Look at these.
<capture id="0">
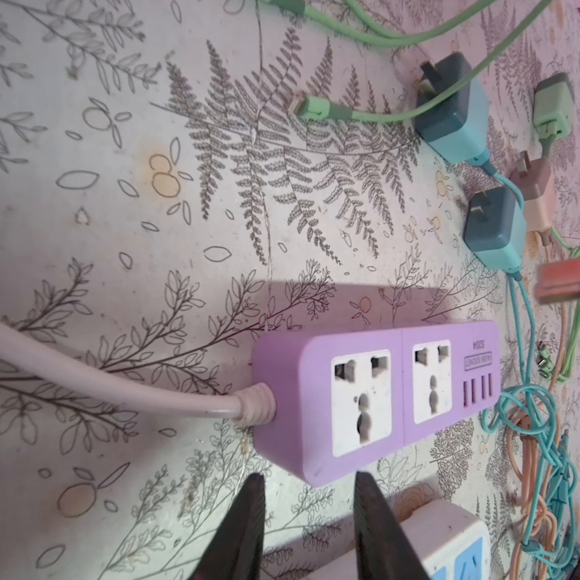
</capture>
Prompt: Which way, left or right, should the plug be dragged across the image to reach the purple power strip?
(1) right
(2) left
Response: 2

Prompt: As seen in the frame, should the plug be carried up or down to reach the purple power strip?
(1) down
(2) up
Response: 1

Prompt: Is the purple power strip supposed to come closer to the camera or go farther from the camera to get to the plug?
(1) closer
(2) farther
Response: 2

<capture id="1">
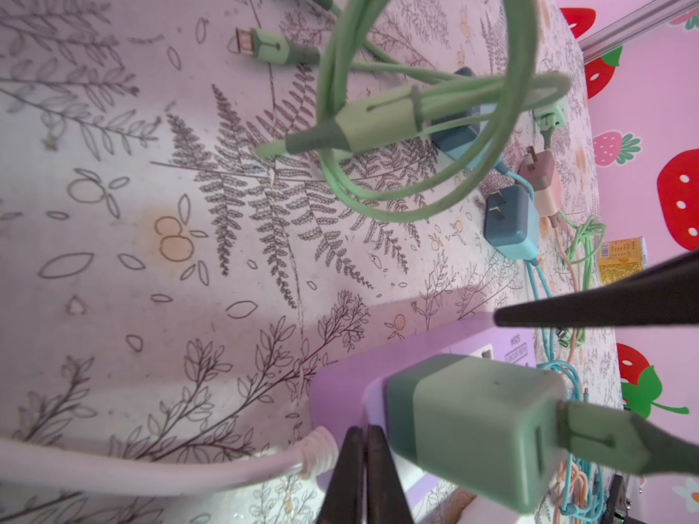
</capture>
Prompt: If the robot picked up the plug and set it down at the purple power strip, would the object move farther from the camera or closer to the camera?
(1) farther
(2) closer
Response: 2

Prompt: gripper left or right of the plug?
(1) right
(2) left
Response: 2

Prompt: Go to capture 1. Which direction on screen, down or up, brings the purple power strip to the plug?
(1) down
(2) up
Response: 2

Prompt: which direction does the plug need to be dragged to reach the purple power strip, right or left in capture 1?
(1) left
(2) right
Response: 1

